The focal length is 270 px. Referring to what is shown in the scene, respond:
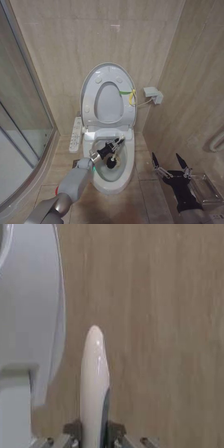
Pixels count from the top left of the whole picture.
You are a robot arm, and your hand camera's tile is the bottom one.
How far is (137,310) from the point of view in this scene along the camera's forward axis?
64.7 cm

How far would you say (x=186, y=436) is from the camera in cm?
58.8

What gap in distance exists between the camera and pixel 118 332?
26.11 inches

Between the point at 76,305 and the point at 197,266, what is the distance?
0.310 metres

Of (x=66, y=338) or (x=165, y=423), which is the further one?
(x=66, y=338)

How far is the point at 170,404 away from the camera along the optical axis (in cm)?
60.4

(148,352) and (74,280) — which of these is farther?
(74,280)

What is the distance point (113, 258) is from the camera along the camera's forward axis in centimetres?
68.2

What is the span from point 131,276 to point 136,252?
0.151 ft

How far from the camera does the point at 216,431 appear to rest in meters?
0.565

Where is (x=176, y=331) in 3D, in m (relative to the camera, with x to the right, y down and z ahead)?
(0.141, -0.007, 0.607)

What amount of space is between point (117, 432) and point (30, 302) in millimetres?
195

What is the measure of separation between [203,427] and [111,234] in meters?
0.407

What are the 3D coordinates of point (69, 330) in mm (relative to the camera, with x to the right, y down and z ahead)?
(-119, -11, 723)

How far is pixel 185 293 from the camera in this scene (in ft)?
1.983

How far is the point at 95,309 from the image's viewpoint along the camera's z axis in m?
0.693
